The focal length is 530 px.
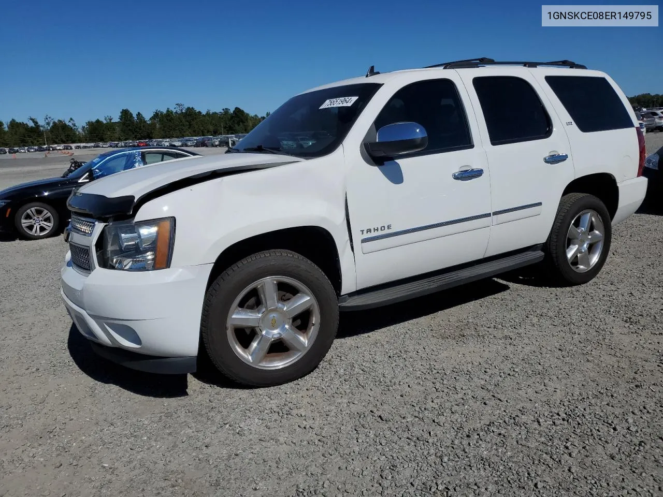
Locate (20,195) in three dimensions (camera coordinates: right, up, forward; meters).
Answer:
(-5.17, 0.87, 8.78)

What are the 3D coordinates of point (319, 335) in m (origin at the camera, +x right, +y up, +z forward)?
(-0.07, -0.56, 3.38)

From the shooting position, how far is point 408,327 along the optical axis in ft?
13.9

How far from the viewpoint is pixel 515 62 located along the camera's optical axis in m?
4.66

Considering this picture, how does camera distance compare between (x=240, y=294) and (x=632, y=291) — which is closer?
(x=240, y=294)

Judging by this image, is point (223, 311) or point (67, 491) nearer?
point (67, 491)

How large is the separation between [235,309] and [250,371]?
410 millimetres

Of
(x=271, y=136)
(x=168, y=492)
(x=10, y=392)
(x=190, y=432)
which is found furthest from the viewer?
(x=271, y=136)

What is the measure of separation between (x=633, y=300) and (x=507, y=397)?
2200mm

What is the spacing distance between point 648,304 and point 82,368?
177 inches

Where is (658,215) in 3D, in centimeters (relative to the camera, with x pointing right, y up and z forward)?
(523, 53, 846)

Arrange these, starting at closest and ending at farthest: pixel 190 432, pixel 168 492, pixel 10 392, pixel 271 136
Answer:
pixel 168 492, pixel 190 432, pixel 10 392, pixel 271 136

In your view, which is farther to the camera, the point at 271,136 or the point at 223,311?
the point at 271,136

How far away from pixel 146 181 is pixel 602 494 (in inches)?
110

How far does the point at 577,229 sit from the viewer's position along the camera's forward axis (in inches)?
189

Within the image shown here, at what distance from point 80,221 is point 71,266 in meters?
0.34

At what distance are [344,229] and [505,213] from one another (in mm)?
1489

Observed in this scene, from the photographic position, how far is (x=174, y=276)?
2.88m

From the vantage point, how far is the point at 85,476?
2551 mm

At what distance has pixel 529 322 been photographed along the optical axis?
4.20 metres

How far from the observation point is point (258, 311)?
321cm

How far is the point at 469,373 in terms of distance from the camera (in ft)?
11.2

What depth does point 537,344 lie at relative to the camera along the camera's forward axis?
378 cm
